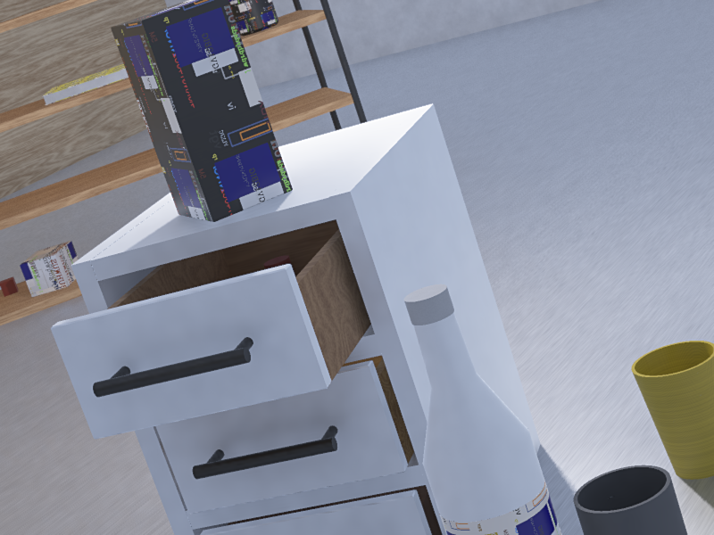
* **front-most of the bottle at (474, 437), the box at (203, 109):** The bottle.
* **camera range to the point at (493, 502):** 0.981 metres.
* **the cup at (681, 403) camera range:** 1.260 metres.
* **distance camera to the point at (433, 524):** 1.200 metres.
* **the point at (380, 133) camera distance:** 1.328 metres.
